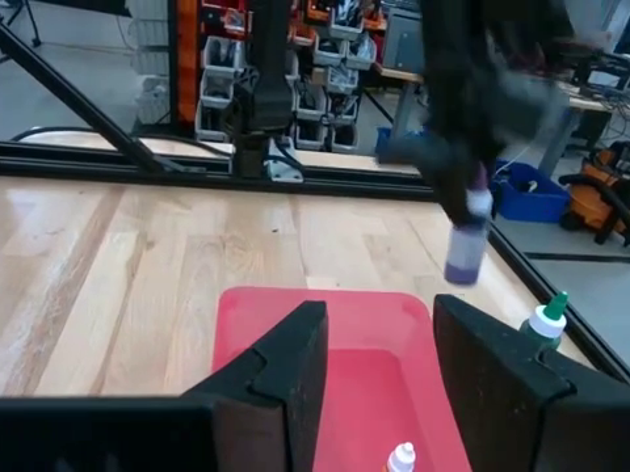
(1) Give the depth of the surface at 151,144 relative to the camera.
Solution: approx. 74.7 centimeters
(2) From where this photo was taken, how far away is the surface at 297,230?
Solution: approx. 59.5 centimeters
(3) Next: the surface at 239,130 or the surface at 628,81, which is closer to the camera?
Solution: the surface at 239,130
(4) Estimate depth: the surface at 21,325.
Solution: approx. 39.2 centimeters
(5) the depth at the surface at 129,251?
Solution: approx. 50.4 centimeters
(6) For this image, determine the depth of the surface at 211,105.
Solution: approx. 230.3 centimeters
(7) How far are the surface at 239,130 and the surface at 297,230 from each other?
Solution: approx. 17.1 centimeters
